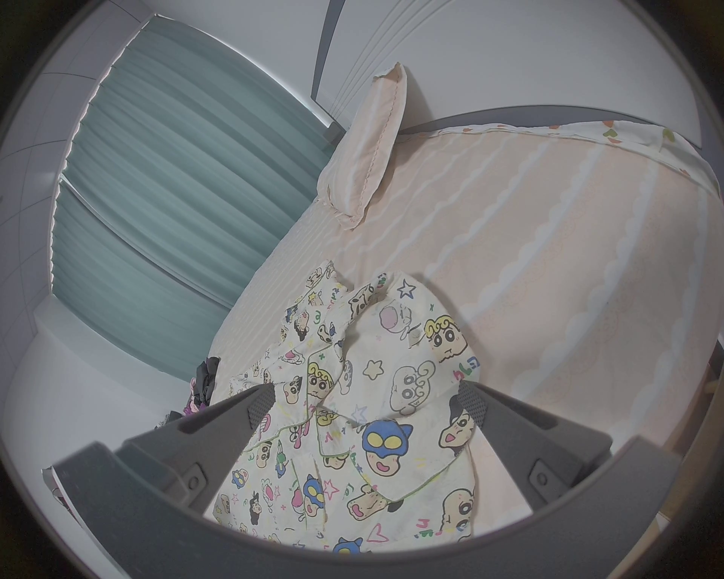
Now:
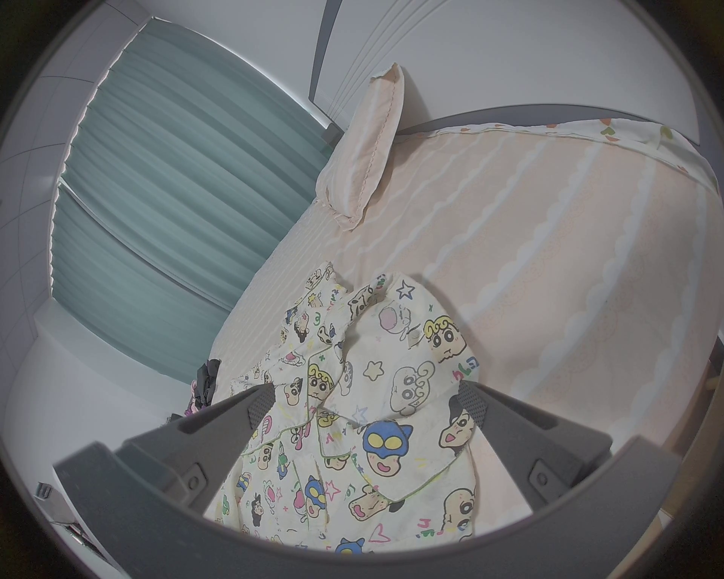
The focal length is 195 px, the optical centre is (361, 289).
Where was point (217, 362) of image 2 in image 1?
[217, 360]
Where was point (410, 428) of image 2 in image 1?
[409, 427]
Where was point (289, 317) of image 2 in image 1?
[289, 315]
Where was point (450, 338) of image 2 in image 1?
[451, 338]
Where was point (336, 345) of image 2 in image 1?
[336, 344]
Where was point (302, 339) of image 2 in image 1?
[302, 338]
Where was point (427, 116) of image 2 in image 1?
[430, 116]
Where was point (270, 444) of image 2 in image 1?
[269, 443]
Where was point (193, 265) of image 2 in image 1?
[194, 262]
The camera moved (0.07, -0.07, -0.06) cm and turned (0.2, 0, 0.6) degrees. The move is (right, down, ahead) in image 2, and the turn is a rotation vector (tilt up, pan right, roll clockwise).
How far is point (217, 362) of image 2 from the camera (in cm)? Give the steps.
Match in image 1: (217, 360)
Lens distortion: too large to triangulate
Depth ≈ 82.4 cm
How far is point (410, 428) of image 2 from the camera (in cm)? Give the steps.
Match in image 1: (409, 427)
Lens distortion: too large to triangulate
Depth ≈ 11.4 cm
